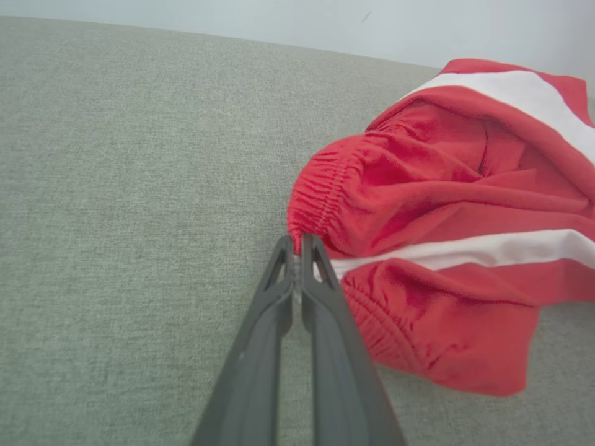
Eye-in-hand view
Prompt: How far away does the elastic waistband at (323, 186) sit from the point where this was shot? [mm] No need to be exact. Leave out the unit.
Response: 129

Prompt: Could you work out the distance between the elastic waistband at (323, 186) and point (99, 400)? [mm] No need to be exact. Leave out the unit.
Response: 126

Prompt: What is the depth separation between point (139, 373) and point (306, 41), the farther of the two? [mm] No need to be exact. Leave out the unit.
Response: 381

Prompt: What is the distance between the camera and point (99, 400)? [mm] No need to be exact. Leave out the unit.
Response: 113

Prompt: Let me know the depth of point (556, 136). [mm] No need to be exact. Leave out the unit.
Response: 173

